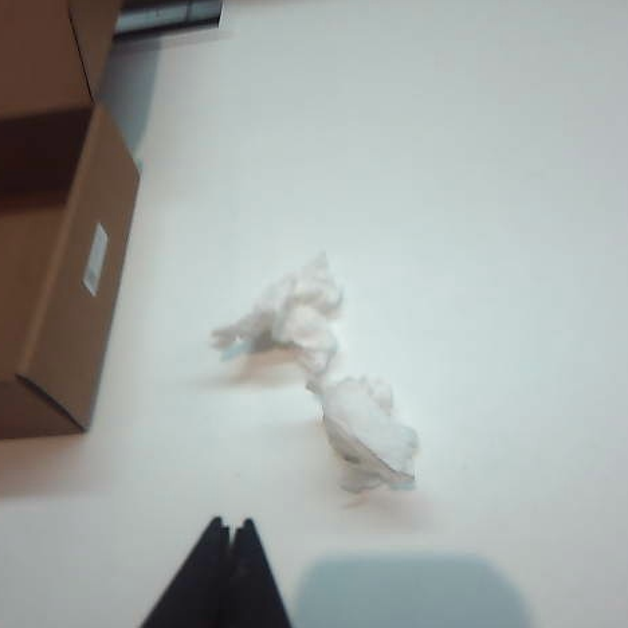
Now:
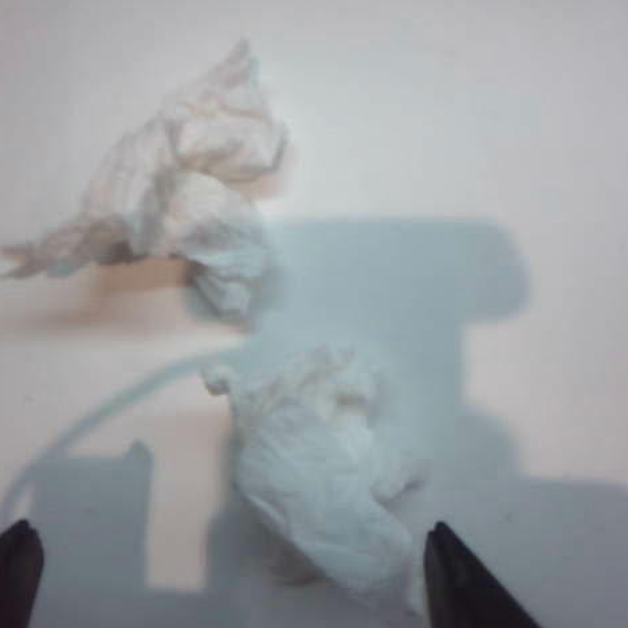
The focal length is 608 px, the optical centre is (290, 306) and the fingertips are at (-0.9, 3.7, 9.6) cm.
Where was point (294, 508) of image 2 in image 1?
[352, 419]
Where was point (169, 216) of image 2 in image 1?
[289, 321]
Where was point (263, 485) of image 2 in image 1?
[337, 411]
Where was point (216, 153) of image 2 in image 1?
[311, 295]
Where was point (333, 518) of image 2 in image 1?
[371, 423]
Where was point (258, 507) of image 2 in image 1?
[334, 422]
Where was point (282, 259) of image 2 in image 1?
[342, 348]
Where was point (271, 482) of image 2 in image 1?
[341, 409]
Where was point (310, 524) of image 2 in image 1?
[360, 425]
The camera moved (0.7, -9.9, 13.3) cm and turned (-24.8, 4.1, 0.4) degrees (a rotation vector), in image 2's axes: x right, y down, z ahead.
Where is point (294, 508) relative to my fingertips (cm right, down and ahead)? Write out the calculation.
In image 1: (352, 419)
Lens distortion: small
Corrected for the turn = (352, 419) rotated by (24.8, -4.1, -0.4) degrees = (308, 151)
Parallax in y = 151 − 508 = -357 px
Pixels from centre = 151 − 306 = -155 px
Depth = (focal length × move down − pixels from centre × move ahead) / parallax = (608 × (-9.9) − (-155) × 13.3) / (-357) = (-6019.2 − (-2061.5)) / (-357) = -3957.7 / (-357) = 11.1 cm
Right of the camera = (x − centre x) × depth / focal length = (294 − 290) × 11.1 / 608 = 0.1 cm
Down from the camera = (y − centre y) × depth / focal length = (508 − 306) × 11.1 / 608 = 3.7 cm
From the fingertips = (right, down, depth) − fingertips = (0.1, 3.7, 11.1) − (-0.9, 3.7, 9.6) = (1.0, 0.0, 1.5) cm
Between the fingers? maybe
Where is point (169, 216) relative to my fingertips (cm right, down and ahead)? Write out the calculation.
In image 1: (289, 321)
Lens distortion: small
Corrected for the turn = (289, 321) rotated by (24.8, -4.1, -0.4) degrees = (242, 43)
Parallax in y = 43 − 216 = -173 px
Pixels from centre = 43 − 306 = -263 px
Depth = (focal length × move down − pixels from centre × move ahead) / parallax = (608 × (-9.9) − (-263) × 13.3) / (-173) = (-6019.2 − (-3497.9)) / (-173) = -2521.3 / (-173) = 14.6 cm
Right of the camera = (x − centre x) × depth / focal length = (169 − 290) × 14.6 / 608 = -2.9 cm
Down from the camera = (y − centre y) × depth / focal length = (216 − 306) × 14.6 / 608 = -2.2 cm
From the fingertips = (right, down, depth) − fingertips = (-2.9, -2.2, 14.6) − (-0.9, 3.7, 9.6) = (-2.0, -5.9, 5.0) cm
Between the fingers? no
